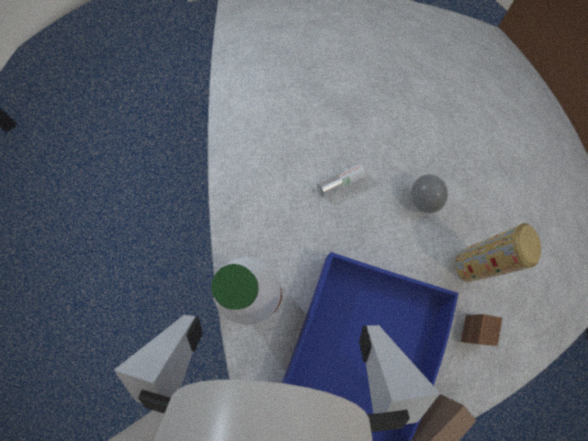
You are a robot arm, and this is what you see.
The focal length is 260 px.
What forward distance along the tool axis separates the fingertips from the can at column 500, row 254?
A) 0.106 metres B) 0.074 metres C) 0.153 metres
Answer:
A
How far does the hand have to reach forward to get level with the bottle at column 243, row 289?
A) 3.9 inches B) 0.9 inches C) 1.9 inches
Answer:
B
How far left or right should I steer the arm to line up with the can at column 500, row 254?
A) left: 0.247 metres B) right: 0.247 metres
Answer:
B
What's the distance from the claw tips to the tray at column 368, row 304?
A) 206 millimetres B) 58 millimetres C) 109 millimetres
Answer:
A
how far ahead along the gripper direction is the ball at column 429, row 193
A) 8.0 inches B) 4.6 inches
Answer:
A
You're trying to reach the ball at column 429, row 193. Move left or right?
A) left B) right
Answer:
B
